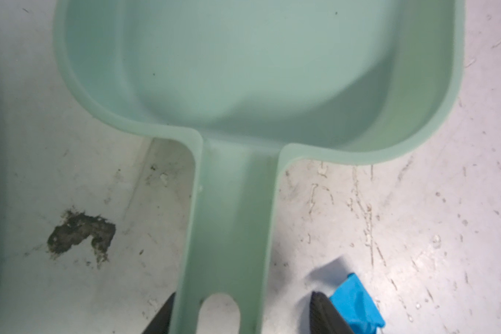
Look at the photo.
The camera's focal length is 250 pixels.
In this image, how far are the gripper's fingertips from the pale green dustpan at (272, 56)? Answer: About 99 millimetres.
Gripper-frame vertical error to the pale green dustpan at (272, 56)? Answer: 79 millimetres up.
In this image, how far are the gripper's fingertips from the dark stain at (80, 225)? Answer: About 84 millimetres.
